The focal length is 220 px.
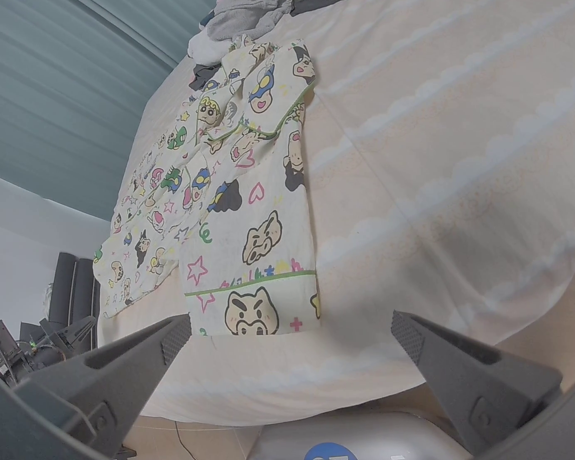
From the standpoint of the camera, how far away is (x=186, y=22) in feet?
2.834

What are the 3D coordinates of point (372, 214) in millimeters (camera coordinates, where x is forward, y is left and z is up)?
(141, -58, 10)

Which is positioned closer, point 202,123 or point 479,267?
point 479,267

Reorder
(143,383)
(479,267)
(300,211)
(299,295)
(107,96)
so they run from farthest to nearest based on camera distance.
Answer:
(107,96)
(300,211)
(299,295)
(479,267)
(143,383)

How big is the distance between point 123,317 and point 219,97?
0.406 meters

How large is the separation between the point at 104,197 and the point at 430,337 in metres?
2.369

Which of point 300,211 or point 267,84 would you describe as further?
point 267,84

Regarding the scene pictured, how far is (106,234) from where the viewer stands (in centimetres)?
171.8

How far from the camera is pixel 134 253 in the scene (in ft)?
1.146

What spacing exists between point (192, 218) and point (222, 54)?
1.270 ft

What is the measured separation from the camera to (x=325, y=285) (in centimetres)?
14.7

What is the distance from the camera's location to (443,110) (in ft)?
0.407

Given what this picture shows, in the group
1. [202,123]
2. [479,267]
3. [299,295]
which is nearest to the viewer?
[479,267]

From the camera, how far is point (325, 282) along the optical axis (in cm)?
14.8

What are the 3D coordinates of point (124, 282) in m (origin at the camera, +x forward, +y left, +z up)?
(0.334, 0.297, -0.103)

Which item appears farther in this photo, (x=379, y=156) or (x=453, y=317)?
(x=379, y=156)

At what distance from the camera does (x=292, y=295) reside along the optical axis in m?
0.145

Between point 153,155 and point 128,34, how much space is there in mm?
1174

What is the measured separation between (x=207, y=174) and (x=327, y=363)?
0.840 feet

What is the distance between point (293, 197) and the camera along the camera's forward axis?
0.561 ft

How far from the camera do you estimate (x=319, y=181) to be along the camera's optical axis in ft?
0.563

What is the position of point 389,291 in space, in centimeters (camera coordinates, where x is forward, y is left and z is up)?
(12.4, -6.2, -3.9)

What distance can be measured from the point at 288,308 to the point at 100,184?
219.3 cm
